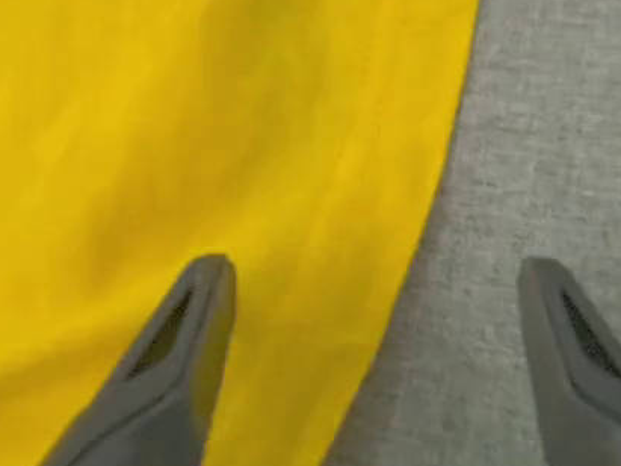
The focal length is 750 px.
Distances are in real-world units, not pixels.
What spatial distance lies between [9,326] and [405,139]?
73 mm

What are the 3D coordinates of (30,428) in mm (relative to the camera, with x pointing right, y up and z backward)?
(-45, -32, -127)

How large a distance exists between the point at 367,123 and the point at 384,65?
0.012 metres

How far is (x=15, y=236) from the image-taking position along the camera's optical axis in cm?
12.9

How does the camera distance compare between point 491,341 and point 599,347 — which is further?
point 491,341

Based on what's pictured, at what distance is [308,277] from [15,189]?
5.2cm

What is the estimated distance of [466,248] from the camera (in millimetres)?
125

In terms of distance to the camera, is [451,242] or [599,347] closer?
[599,347]

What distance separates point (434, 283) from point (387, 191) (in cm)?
1.8

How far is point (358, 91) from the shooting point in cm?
13.5

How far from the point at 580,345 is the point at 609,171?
4.1 centimetres

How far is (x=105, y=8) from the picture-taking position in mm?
136

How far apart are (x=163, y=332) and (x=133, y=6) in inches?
2.53

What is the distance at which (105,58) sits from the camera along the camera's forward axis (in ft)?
0.442

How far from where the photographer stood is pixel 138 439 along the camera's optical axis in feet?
0.275

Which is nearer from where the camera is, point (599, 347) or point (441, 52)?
point (599, 347)

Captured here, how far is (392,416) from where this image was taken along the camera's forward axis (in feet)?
0.395

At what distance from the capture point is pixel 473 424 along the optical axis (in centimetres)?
11.6

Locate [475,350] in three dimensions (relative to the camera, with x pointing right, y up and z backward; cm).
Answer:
(2.7, -1.9, -12.0)

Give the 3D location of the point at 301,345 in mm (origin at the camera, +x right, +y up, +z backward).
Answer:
(-1, -19, -124)

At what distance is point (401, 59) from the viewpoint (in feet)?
0.443
